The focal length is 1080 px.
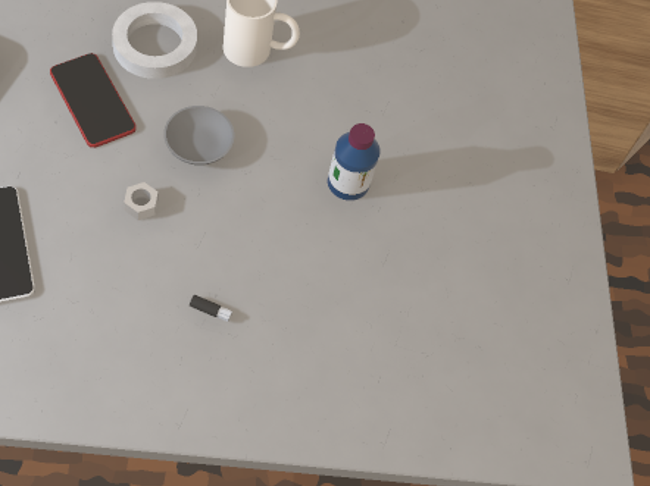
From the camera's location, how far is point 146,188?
1.32 meters

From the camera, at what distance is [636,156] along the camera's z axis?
246.0cm

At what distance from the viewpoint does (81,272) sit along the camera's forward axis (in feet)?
4.18

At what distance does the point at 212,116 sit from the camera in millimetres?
1390

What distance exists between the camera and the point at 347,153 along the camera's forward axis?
1.30 metres

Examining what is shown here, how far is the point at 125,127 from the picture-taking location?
1.37 metres

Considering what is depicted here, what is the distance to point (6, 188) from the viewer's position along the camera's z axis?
130.5 cm

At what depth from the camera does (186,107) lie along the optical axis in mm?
1380

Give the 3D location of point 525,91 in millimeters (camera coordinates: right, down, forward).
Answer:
(274, -208, 1496)

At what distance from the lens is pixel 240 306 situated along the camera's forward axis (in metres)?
1.28
